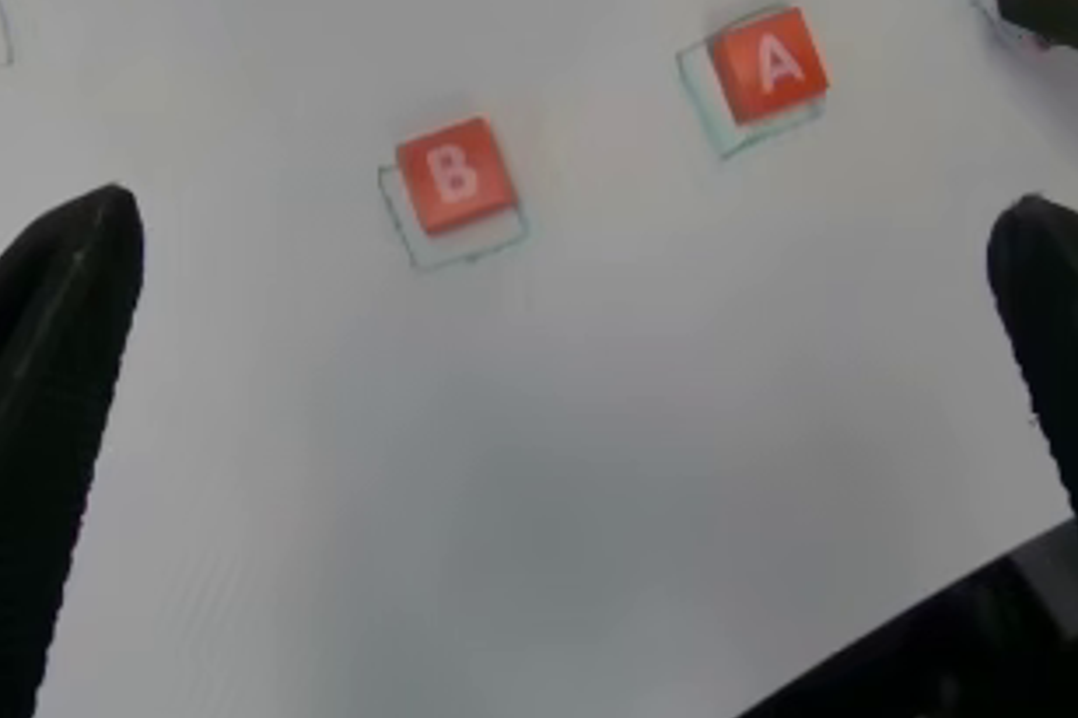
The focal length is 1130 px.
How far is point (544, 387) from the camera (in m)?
0.377
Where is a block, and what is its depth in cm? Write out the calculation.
Pixel: (446, 162)
Edge pixels: (406, 194), (502, 160)
Apparent span = sqrt((502 - 406)**2 + (194 - 160)**2) = 102 px
True span ~ 3.2 cm
Distance = focal length * true span / apparent span = 1130 * 3.2 / 102 = 35.5 cm
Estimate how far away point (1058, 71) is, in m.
0.401
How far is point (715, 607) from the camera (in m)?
0.380
